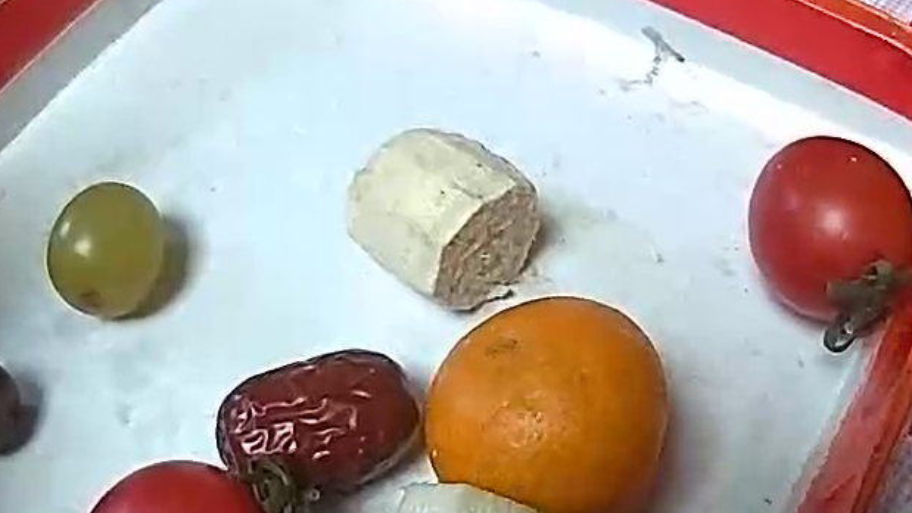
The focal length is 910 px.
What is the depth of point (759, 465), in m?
0.139
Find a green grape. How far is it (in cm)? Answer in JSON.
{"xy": [103, 248], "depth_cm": 15.5}
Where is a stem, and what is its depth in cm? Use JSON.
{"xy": [861, 302], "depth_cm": 13.2}
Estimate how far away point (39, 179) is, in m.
0.193
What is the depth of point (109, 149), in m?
0.195
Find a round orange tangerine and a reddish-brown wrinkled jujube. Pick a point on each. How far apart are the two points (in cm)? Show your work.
Round orange tangerine: at (547, 407), depth: about 11.6 cm
Reddish-brown wrinkled jujube: at (317, 425), depth: about 13.2 cm
Gap across the image: about 3.3 cm
Depth gap = 13.2 - 11.6 = 1.6 cm
Straight-line distance = sqrt(gap across the image^2 + depth gap^2) = sqrt(3.3^2 + 1.6^2) = 3.7 cm
